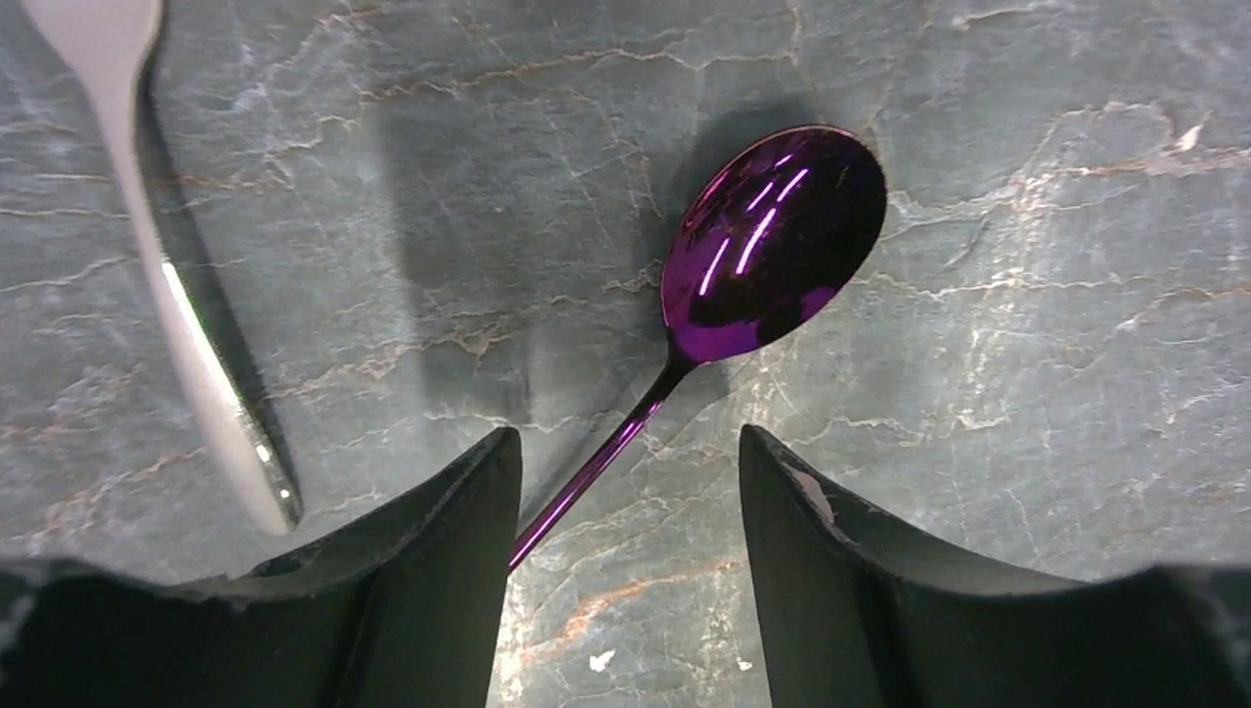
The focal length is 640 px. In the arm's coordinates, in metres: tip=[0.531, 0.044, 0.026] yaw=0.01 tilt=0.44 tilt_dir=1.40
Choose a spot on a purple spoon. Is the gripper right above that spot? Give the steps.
Purple spoon: pixel (779, 229)
Where the gripper would land: (625, 420)
Error right in the image ≈ 0.029 m
Error up in the image ≈ 0.051 m
Image right, in the arm's axes = (cos(yaw), sin(yaw)) = (cos(0.01), sin(0.01)) = (1.000, 0.010)
Image up, in the arm's axes = (-sin(yaw), cos(yaw)) = (-0.010, 1.000)
Move = error right × image right + error up × image up = 0.029 × (1.000, 0.010) + 0.051 × (-0.010, 1.000) = (0.028, 0.051) m
New position = tip + move = (0.531, 0.044) + (0.028, 0.051) = (0.559, 0.095) m
Distance to move = √(0.028² + 0.051²) = 0.058 m
Lined up (within 0.02 m)? 0.058 ≥ 0.02, so no
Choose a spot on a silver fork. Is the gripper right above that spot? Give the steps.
Silver fork: pixel (102, 33)
Where the gripper would land: (625, 420)
Error right in the image ≈ -0.089 m
Error up in the image ≈ 0.085 m
Image right, in the arm's axes = (cos(yaw), sin(yaw)) = (cos(0.01), sin(0.01)) = (1.000, 0.010)
Image up, in the arm's axes = (-sin(yaw), cos(yaw)) = (-0.010, 1.000)
Move = error right × image right + error up × image up = -0.089 × (1.000, 0.010) + 0.085 × (-0.010, 1.000) = (-0.090, 0.084) m
New position = tip + move = (0.531, 0.044) + (-0.090, 0.084) = (0.441, 0.128) m
Distance to move = √((-0.090)² + 0.084²) = 0.123 m
Lined up (within 0.02 m)? 0.123 ≥ 0.02, so no
